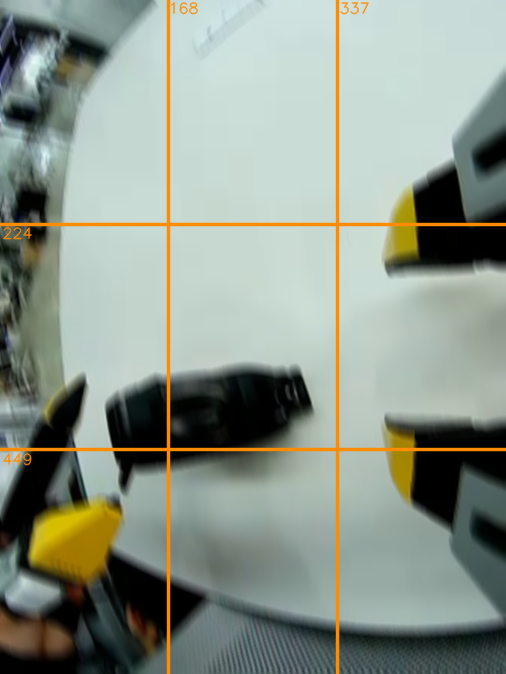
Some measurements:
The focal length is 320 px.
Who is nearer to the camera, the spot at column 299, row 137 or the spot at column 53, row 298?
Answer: The spot at column 299, row 137 is the nearer one.
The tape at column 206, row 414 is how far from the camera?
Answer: Depth: 16.1 cm.
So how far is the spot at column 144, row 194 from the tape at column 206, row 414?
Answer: The distance is about 27.2 cm.
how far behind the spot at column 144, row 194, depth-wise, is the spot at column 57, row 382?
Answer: 224.8 cm farther.
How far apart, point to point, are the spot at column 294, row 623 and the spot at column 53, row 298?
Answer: Straight line: 330.5 cm.
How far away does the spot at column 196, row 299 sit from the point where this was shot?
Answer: That's 24.6 cm.
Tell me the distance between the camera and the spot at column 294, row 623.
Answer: Its depth is about 18.2 cm.
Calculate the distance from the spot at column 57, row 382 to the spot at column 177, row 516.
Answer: Close to 290.7 cm.
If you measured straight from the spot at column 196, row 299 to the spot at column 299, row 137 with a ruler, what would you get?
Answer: The distance is about 14.5 cm.
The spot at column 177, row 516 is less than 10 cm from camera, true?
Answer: no
